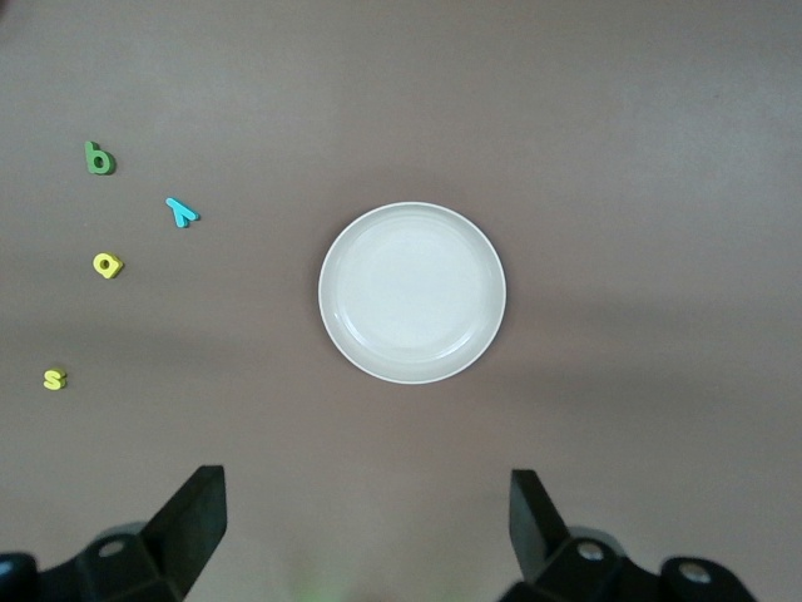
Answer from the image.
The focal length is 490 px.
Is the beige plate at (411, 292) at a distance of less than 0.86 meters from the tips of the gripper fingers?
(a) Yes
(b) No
a
